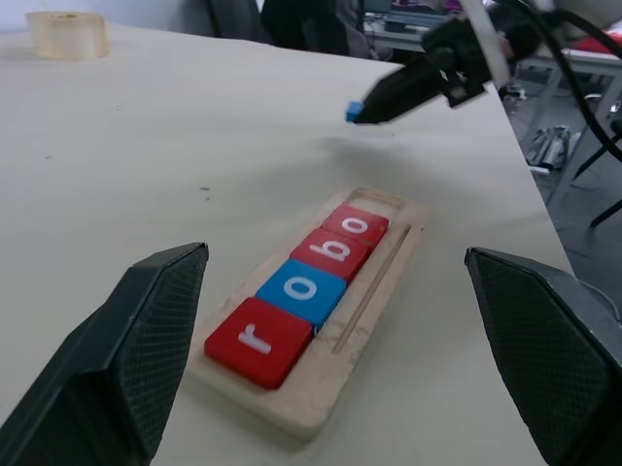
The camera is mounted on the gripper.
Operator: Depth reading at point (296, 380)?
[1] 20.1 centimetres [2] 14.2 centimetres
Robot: [2] 14.2 centimetres
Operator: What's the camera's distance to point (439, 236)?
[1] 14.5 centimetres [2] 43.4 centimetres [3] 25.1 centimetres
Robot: [3] 25.1 centimetres
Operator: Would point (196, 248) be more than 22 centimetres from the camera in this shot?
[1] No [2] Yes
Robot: [1] No
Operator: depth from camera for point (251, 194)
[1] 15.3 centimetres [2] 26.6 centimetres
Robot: [2] 26.6 centimetres
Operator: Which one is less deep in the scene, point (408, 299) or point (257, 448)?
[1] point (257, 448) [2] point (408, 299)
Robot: [1] point (257, 448)
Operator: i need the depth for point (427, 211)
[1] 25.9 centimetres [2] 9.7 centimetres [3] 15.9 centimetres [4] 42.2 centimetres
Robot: [1] 25.9 centimetres
